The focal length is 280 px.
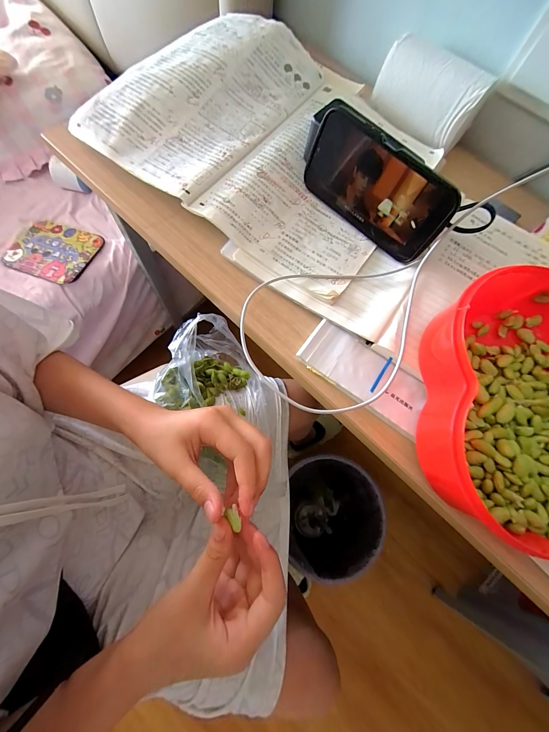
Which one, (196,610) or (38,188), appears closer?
(196,610)

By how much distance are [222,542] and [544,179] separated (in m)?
0.599

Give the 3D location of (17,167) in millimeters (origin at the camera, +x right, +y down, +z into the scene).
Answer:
(-596, -460, 656)

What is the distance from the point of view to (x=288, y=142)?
35.6 cm

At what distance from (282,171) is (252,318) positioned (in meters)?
0.192

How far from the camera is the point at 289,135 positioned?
0.359m

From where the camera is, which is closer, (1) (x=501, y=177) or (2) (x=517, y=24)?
(2) (x=517, y=24)

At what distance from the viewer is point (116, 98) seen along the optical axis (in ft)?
1.129

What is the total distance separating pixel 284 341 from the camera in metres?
0.299

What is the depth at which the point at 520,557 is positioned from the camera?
0.246 meters

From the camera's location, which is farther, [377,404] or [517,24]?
[517,24]

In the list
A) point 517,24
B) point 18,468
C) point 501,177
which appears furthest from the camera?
point 501,177

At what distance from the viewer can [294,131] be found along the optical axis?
0.363m

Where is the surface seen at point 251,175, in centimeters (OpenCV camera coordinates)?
(-2.7, -22.6, 33.4)

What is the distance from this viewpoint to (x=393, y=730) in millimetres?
731

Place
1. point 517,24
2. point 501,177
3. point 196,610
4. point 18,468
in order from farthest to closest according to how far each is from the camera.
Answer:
point 501,177 → point 517,24 → point 18,468 → point 196,610

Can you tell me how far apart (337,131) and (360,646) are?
119.4 centimetres

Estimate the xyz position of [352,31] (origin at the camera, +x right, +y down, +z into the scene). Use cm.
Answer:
(12.6, -54.2, 45.8)

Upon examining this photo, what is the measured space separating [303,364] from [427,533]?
3.052ft

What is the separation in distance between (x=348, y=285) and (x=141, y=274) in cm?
52.2

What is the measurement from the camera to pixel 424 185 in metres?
0.270

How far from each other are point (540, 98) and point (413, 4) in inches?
9.91

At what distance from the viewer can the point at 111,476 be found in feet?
1.313
